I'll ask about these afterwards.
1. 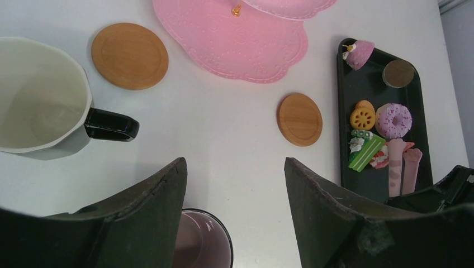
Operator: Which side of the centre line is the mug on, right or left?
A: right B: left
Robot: B
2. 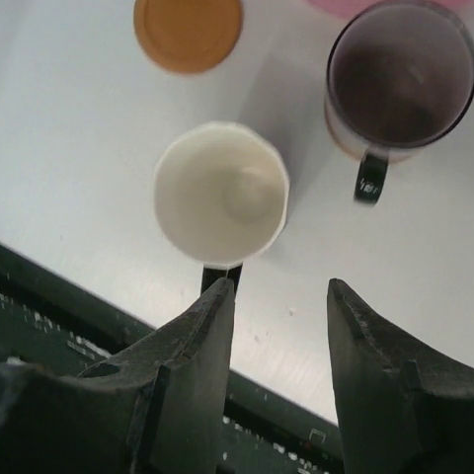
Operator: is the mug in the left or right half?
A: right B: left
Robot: A
